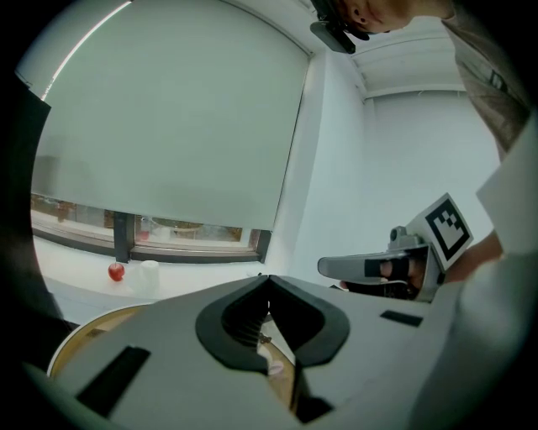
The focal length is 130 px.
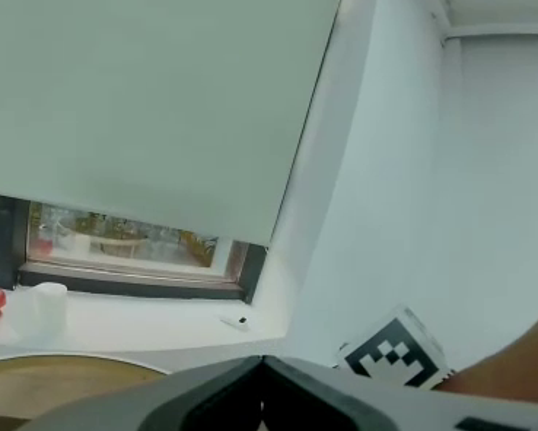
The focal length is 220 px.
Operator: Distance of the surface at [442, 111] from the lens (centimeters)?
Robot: Roughly 137.7 centimeters.
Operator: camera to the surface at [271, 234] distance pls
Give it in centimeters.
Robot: 89.8 centimeters, roughly.
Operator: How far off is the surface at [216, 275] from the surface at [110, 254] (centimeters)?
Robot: Around 50.6 centimeters, point to point.
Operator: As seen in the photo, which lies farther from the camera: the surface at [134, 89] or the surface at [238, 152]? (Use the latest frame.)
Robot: That would be the surface at [238, 152].
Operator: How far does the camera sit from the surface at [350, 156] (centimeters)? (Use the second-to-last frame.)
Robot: 102.3 centimeters.
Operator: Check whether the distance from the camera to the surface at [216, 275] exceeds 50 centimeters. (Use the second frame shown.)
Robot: Yes.
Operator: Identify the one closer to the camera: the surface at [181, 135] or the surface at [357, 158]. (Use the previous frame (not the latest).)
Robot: The closer one is the surface at [181, 135].
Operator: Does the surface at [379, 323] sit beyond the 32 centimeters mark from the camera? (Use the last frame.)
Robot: No.
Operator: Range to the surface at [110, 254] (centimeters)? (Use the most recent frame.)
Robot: That's 82.9 centimeters.
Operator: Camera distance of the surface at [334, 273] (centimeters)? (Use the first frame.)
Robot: 13.2 centimeters, roughly.
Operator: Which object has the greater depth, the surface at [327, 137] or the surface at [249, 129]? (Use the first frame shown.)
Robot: The surface at [327, 137] lies farther out.
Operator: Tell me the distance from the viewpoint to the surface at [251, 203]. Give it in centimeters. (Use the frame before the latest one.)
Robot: Estimated at 76.8 centimeters.
